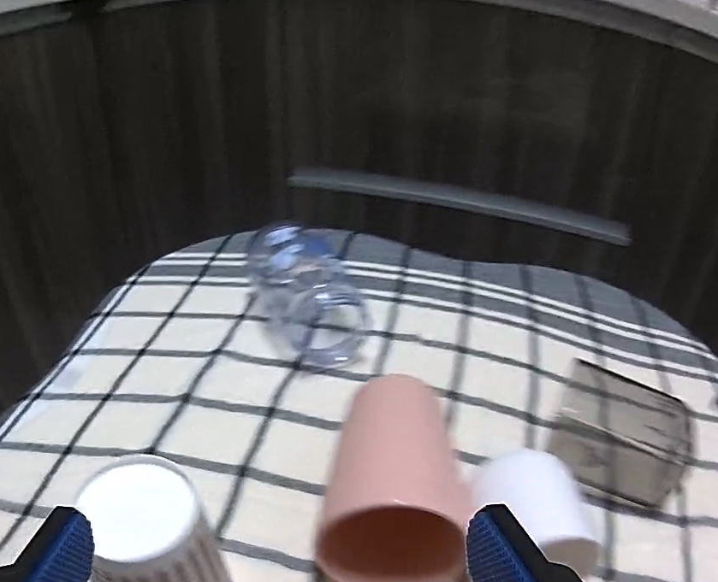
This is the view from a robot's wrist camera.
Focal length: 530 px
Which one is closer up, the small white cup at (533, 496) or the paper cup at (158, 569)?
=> The paper cup
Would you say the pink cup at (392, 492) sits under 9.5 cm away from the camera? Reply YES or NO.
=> NO
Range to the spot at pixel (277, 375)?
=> About 36.6 cm
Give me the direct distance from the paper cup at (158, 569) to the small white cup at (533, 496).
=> About 16.3 cm
